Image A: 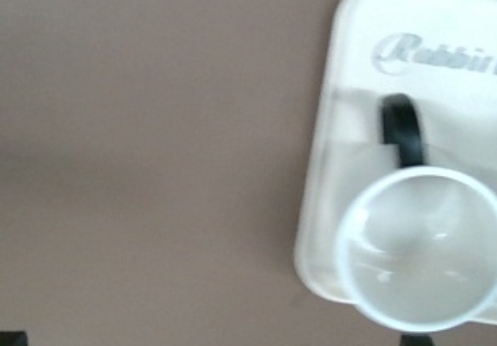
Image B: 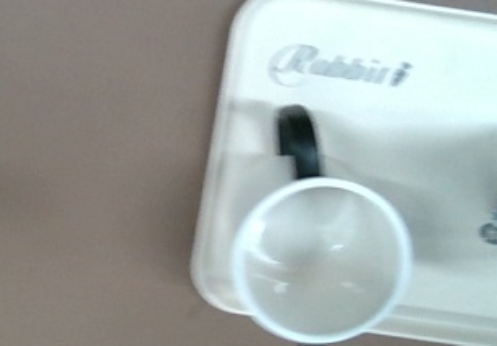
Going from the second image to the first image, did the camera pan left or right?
Left
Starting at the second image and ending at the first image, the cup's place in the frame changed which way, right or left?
Right
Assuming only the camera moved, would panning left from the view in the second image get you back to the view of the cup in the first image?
Yes
